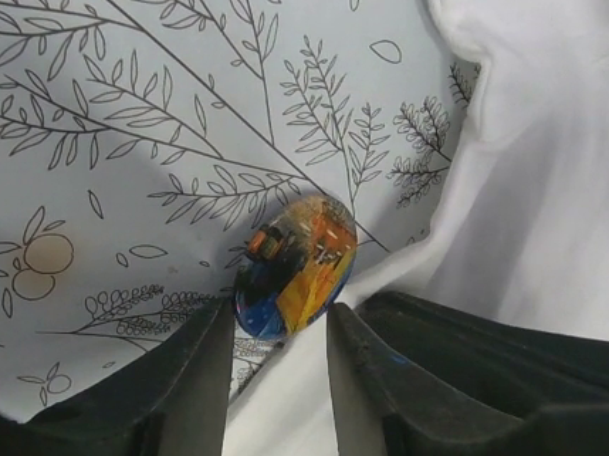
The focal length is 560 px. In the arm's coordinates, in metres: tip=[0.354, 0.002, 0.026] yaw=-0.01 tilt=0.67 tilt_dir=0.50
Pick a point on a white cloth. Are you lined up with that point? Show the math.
White cloth: pixel (592, 219)
Going straight down, the gripper lands at: (277, 313)
Error right in the image ≈ 0.172 m
Error up in the image ≈ -0.028 m (as if seen from straight overhead; perspective puts the point's pixel above the landing spot)
Image right, in the arm's axes = (cos(yaw), sin(yaw)) = (cos(-0.01), sin(-0.01)) = (1.000, -0.010)
Image up, in the arm's axes = (-sin(yaw), cos(yaw)) = (0.010, 1.000)
Move = error right * image right + error up * image up = 0.172 * (1.000, -0.010) + (-0.028) * (0.010, 1.000) = (0.172, -0.030) m
Target = tip + move = (0.354, 0.002) + (0.172, -0.030) = (0.526, -0.028) m
Distance to move = sqrt(0.172^2 + (-0.030)^2) = 0.175 m
Lined up (within 0.02 m)? 0.175 >= 0.02, so no
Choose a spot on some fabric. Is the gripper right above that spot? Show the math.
Fabric: pixel (90, 88)
Going straight down, the gripper lands at: (277, 313)
Error right in the image ≈ -0.036 m
Error up in the image ≈ 0.065 m
Image right, in the arm's axes = (cos(yaw), sin(yaw)) = (cos(-0.01), sin(-0.01)) = (1.000, -0.010)
Image up, in the arm's axes = (-sin(yaw), cos(yaw)) = (0.010, 1.000)
Move = error right * image right + error up * image up = -0.036 * (1.000, -0.010) + 0.065 * (0.010, 1.000) = (-0.035, 0.065) m
Target = tip + move = (0.354, 0.002) + (-0.035, 0.065) = (0.319, 0.067) m
Distance to move = sqrt((-0.035)^2 + 0.065^2) = 0.074 m
Lined up (within 0.02 m)? 0.074 >= 0.02, so no
